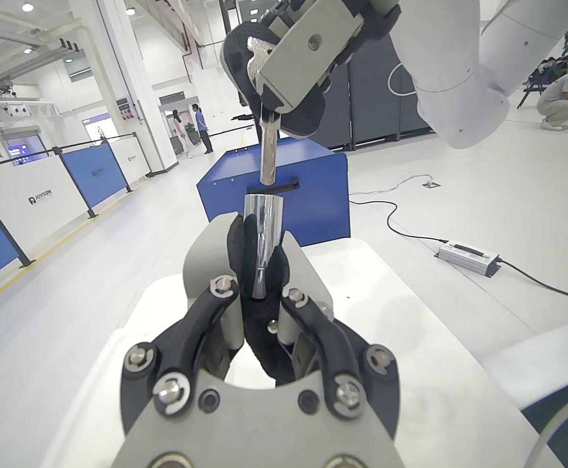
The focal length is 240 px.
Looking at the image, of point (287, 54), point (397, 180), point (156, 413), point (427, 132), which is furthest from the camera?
point (427, 132)

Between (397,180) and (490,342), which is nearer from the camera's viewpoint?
(490,342)

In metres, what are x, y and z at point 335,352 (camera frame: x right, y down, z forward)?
(0.015, 0.036, 0.071)

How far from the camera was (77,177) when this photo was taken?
336.8 cm

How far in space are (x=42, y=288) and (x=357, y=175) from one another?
3.574 meters

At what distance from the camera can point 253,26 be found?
0.341ft

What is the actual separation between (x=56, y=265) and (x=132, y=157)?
3.521 meters

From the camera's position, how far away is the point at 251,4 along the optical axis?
536.8 cm

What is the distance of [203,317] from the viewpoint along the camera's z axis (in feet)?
0.258

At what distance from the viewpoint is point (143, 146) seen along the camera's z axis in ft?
17.020

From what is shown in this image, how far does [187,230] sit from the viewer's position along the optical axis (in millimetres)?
2399

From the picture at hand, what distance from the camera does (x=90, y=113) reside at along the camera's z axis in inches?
194.39

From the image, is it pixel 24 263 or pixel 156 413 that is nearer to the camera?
pixel 156 413

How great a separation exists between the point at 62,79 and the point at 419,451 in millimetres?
7740

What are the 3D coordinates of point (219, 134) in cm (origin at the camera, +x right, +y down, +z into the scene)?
(-179.5, -278.8, 640.9)

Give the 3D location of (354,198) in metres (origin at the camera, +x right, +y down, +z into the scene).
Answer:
(0.717, -0.363, 2.479)

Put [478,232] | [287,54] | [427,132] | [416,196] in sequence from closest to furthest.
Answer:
[287,54]
[478,232]
[416,196]
[427,132]

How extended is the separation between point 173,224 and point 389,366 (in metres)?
2.876

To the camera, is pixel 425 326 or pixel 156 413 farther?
pixel 425 326

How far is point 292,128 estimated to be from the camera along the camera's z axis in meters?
0.119

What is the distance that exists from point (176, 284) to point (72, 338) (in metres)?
1.305

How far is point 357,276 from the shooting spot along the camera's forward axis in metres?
0.513

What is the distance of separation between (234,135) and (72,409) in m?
6.765
